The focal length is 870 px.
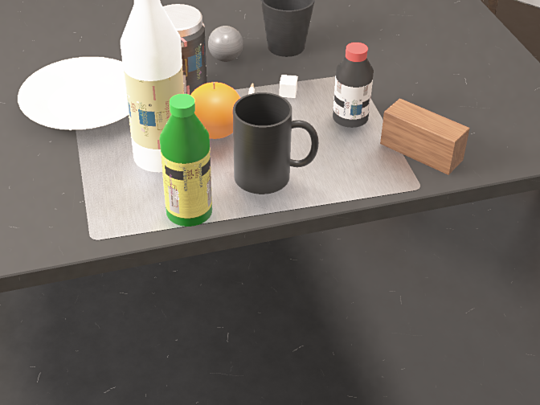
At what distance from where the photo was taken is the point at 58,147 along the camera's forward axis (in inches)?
48.60

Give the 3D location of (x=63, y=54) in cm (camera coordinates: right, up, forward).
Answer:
(-33.9, 24.3, 141.7)

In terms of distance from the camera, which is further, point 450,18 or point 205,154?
point 450,18

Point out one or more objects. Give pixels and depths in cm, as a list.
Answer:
- plate (75, 93): 132.5 cm
- cup (287, 25): 137.0 cm
- bottle (353, 87): 123.0 cm
- block (424, 136): 118.7 cm

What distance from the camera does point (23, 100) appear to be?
1.28 metres

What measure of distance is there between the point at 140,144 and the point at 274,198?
196mm

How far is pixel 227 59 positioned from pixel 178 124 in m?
0.39

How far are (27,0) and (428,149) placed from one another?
31.31 inches

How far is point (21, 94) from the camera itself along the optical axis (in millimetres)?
1293

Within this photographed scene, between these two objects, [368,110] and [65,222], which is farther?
[368,110]

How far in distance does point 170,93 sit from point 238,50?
0.955 ft

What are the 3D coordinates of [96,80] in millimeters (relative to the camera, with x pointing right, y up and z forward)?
(-270, 190, 1351)

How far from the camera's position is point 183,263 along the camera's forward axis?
6.573ft

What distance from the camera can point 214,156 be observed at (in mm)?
1222

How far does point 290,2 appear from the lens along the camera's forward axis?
4.680ft

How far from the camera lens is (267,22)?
1384mm

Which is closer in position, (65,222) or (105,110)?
(65,222)

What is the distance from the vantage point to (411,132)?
3.933 ft
